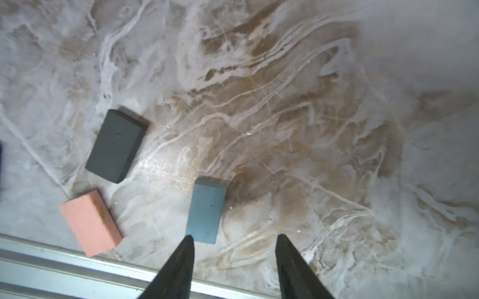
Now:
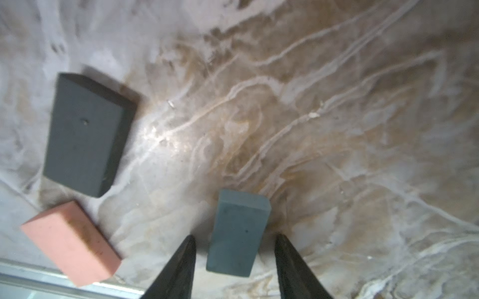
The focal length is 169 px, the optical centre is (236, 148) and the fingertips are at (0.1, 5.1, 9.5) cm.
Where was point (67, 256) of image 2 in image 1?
[87, 229]
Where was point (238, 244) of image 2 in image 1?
[206, 215]
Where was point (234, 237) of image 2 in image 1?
[203, 210]
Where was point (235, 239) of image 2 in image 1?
[204, 212]
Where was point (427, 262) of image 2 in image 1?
[337, 234]
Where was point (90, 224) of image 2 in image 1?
[105, 207]
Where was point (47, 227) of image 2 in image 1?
[78, 205]
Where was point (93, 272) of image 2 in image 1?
[103, 243]
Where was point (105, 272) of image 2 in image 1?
[111, 243]
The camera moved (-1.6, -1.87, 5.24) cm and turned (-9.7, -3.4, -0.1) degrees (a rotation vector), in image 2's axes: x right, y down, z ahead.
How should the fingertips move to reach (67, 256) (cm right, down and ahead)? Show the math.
In image 1: (87, 229)
Lens distortion: small
Without the rotation = (87, 229) rotated by (9.7, 3.4, 0.1) degrees = (112, 193)
Parallax in y = 193 - 256 = -63 px
Pixels from centre = 193 - 148 = 45 px
Depth = (focal length * move down - pixels from centre * move ahead) / parallax = (169 * (-1.87) - 45 * 5.24) / (-63) = (-316.03 - 235.8) / (-63) = -551.83 / (-63) = 8.8 cm
Right of the camera ~ -8.8 cm
Down from the camera ~ 5.3 cm
Offset = (right, down, depth) - fingertips = (-8.8, 5.3, 8.8) - (0.1, 5.1, 9.5) = (-8.9, 0.2, -0.7) cm
Would closing now pinch that exact spot? no
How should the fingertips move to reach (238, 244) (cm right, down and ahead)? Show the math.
In image 1: (206, 215)
Lens distortion: small
Without the rotation = (206, 215) rotated by (9.7, 3.4, 0.1) degrees = (217, 183)
Parallax in y = 183 - 244 = -61 px
Pixels from centre = 183 - 148 = 35 px
Depth = (focal length * move down - pixels from centre * move ahead) / parallax = (169 * (-1.87) - 35 * 5.24) / (-61) = (-316.03 - 183.4) / (-61) = -499.43 / (-61) = 8.2 cm
Right of the camera ~ 0.1 cm
Down from the camera ~ 4.3 cm
Offset = (right, down, depth) - fingertips = (0.1, 4.3, 8.2) - (0.1, 5.1, 9.5) = (0.0, -0.8, -1.3) cm
Would closing now pinch that exact spot? maybe
